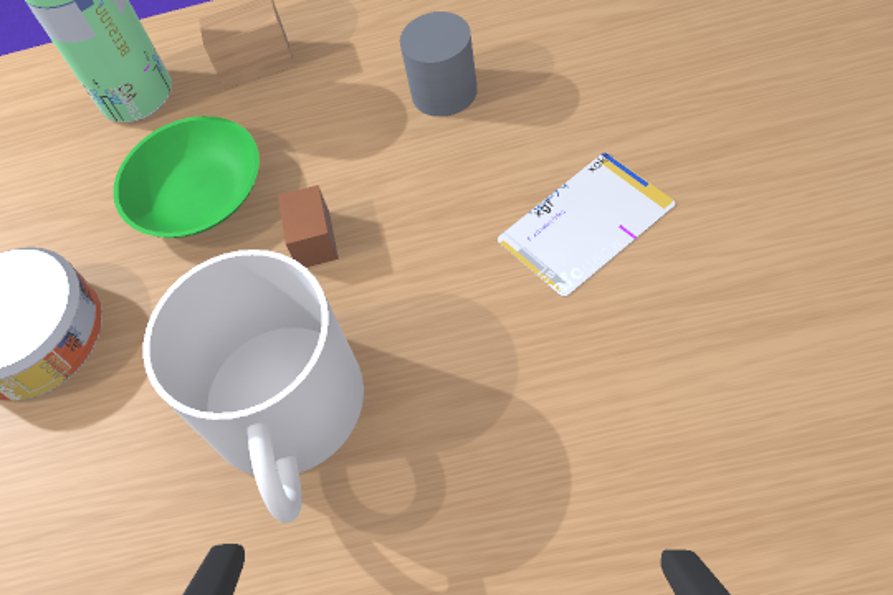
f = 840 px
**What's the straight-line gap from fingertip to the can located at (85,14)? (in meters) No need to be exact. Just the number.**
0.44

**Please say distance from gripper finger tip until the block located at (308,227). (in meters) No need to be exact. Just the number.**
0.32

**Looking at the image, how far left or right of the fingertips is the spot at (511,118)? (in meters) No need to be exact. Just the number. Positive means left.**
-0.06

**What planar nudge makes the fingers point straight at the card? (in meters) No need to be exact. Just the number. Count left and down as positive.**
-0.09, -0.03

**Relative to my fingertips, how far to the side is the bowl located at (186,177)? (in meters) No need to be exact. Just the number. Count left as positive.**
0.15

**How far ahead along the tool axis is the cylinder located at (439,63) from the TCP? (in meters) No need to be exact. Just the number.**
0.36

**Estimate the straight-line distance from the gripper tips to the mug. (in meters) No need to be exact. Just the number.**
0.31

